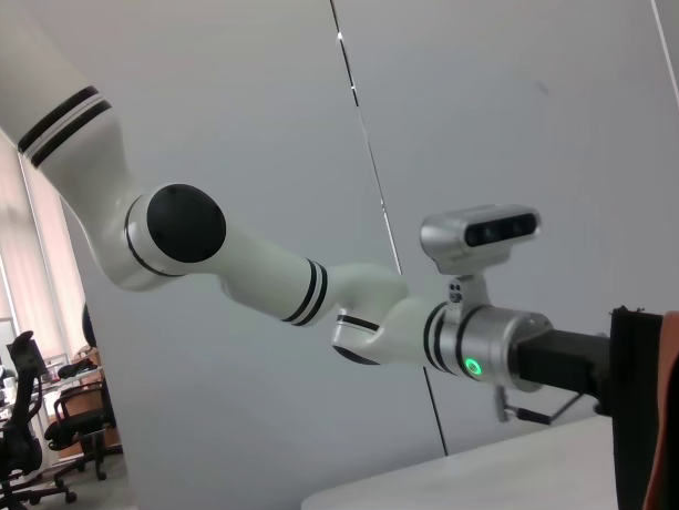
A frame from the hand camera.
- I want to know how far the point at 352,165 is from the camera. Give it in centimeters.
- 86.1 cm
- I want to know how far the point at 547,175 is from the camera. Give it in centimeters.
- 86.3 cm
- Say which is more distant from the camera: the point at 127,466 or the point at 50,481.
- The point at 50,481
